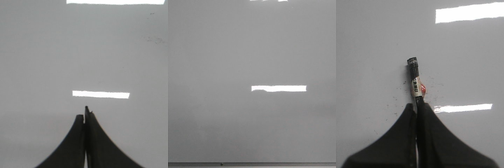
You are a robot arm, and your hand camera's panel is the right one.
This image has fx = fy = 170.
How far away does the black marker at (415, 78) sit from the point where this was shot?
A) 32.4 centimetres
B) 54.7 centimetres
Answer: A
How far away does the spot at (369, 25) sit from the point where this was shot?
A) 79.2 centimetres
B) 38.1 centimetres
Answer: B
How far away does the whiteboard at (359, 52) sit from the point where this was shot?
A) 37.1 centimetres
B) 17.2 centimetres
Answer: A
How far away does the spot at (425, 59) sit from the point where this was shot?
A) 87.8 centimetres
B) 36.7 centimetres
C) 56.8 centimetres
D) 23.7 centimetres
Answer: B
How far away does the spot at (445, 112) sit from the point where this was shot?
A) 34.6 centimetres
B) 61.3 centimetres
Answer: A
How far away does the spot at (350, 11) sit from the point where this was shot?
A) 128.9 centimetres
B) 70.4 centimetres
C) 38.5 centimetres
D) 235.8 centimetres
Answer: C
